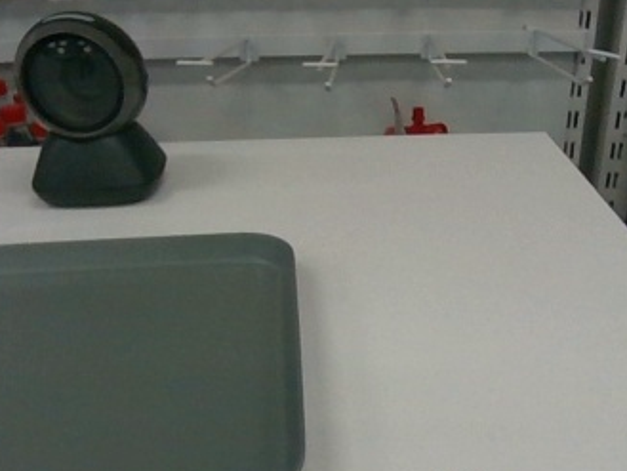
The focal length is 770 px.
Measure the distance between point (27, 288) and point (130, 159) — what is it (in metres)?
0.160

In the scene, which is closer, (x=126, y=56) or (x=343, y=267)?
(x=343, y=267)

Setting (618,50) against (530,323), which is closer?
(530,323)

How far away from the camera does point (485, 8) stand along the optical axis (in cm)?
113.7

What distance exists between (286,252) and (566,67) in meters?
0.841

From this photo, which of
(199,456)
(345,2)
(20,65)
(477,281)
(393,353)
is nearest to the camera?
(199,456)

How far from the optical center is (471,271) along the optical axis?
49.9 centimetres

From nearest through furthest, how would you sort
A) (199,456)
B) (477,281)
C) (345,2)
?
(199,456)
(477,281)
(345,2)

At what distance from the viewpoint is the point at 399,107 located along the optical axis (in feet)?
3.956

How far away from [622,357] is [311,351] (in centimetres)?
17.0

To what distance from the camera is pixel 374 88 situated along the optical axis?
1.195 meters

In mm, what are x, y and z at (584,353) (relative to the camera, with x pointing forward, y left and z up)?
(404, -149, -64)

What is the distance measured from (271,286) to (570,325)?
18.2 centimetres

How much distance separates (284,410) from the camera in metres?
0.358

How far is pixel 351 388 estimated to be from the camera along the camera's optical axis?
0.385m

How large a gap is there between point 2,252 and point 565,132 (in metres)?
0.945

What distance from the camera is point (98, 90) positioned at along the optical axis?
61.0cm

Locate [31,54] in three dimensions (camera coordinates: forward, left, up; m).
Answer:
(0.592, 0.203, 0.130)

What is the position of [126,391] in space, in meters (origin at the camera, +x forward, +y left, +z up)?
(0.386, 0.094, -0.079)

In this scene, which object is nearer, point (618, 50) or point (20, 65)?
point (20, 65)

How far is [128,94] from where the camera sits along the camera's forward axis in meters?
0.602

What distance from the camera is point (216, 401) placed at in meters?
0.375

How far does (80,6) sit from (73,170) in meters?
0.640
